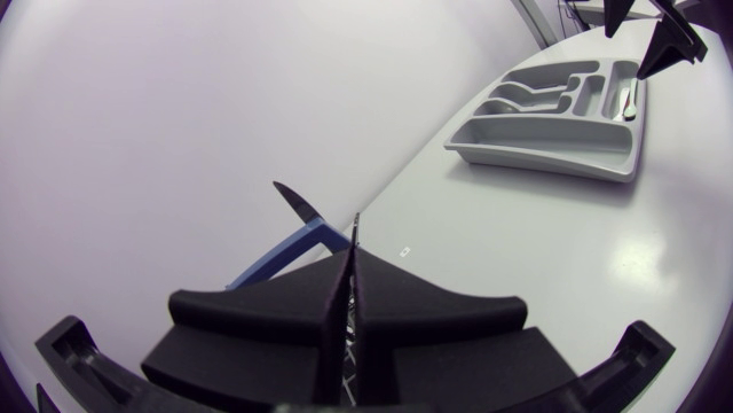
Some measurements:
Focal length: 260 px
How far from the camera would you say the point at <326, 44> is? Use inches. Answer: 23.9 in
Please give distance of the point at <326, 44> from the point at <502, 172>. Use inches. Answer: 20.7 in
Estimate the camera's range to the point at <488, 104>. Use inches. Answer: 18.7 in
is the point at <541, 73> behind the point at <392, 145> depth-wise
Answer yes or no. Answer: no
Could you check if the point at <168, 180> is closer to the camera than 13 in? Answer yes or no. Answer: no
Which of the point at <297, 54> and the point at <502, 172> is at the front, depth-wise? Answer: the point at <502, 172>
